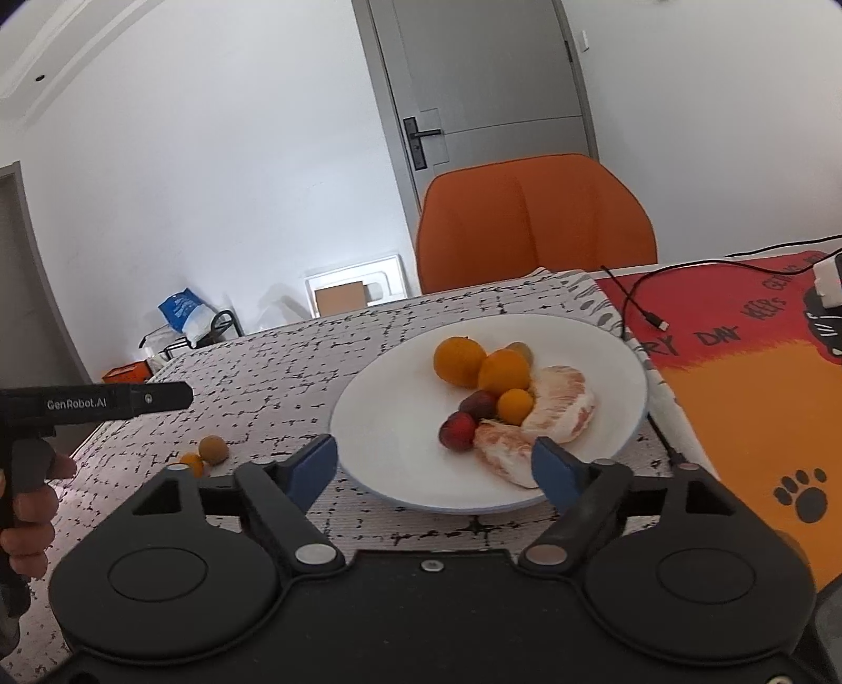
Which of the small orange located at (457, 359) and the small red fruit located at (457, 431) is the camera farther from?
the small orange

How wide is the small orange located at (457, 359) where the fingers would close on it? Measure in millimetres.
35 millimetres

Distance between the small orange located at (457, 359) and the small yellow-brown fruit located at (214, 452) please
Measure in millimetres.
216 millimetres

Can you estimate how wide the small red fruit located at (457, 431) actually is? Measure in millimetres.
21 millimetres

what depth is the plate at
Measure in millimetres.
277 millimetres

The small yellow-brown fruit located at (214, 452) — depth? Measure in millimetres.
286 millimetres

